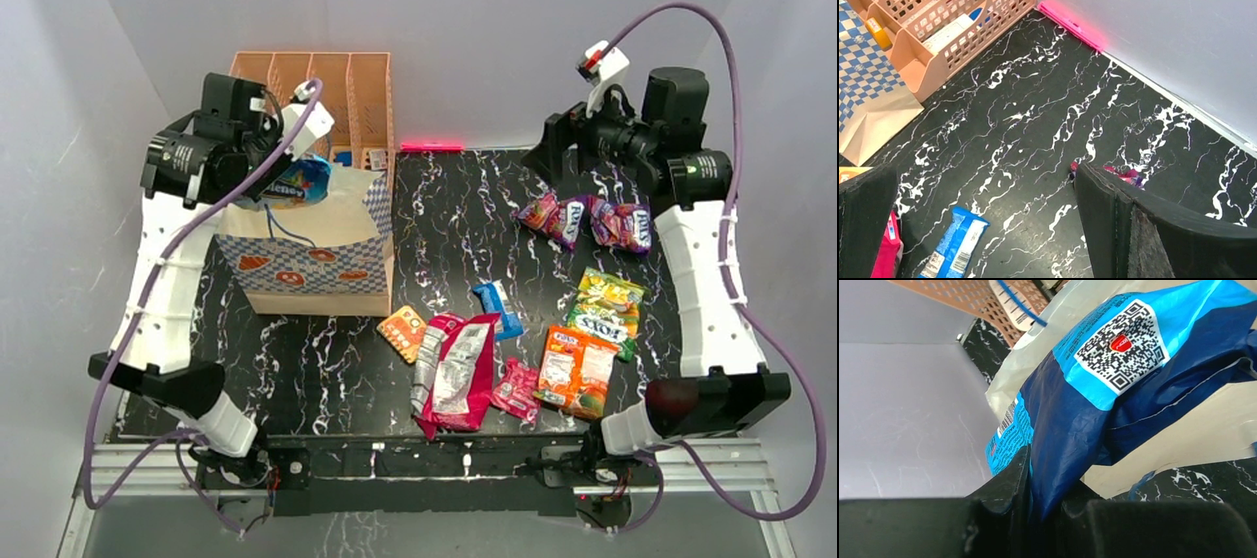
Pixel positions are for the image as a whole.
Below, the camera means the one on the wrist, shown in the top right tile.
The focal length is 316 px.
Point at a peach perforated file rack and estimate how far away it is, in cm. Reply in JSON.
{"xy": [946, 11], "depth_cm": 58.9}
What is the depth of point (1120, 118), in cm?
56.7
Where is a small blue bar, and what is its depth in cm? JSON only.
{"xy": [954, 250], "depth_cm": 47.0}
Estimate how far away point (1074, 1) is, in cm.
59.2
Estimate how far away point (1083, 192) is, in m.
0.138
